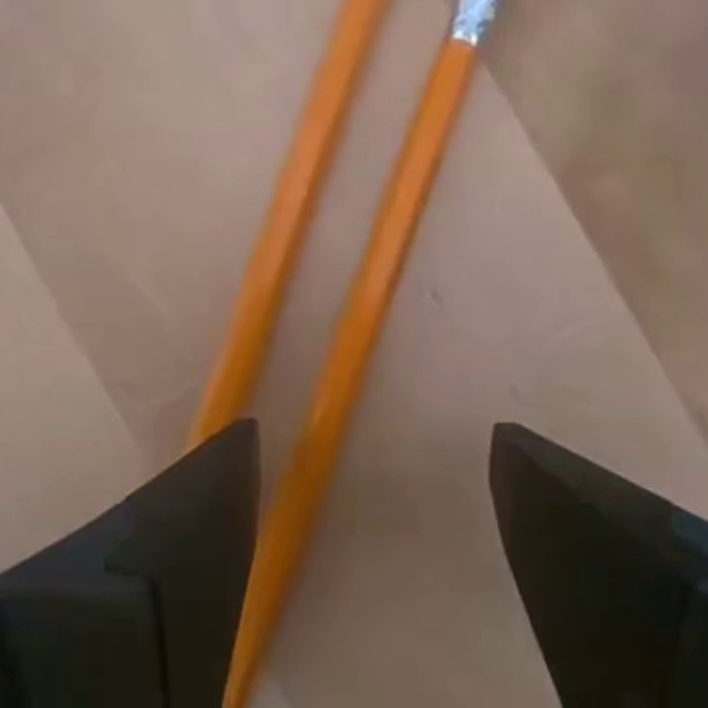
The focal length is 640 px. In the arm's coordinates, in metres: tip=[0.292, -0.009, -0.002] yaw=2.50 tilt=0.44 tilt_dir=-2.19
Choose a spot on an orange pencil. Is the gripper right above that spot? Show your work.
Orange pencil: pixel (305, 482)
Spot straight below the gripper: (379, 459)
Error right in the image ≈ -0.013 m
Error up in the image ≈ -0.004 m
Image right, in the arm's axes = (cos(yaw), sin(yaw)) = (cos(2.50), sin(2.50)) = (-0.801, 0.598)
Image up, in the arm's axes = (-sin(yaw), cos(yaw)) = (-0.598, -0.801)
Move = error right × image right + error up × image up = -0.013 × (-0.801, 0.598) + (-0.004) × (-0.598, -0.801) = (0.013, -0.005) m
New position = tip + move = (0.292, -0.009) + (0.013, -0.005) = (0.305, -0.014) m
Length of the move = √(0.013² + (-0.005)²) = 0.014 m
Lined up (within 0.02 m)? 0.014 < 0.02, so yes
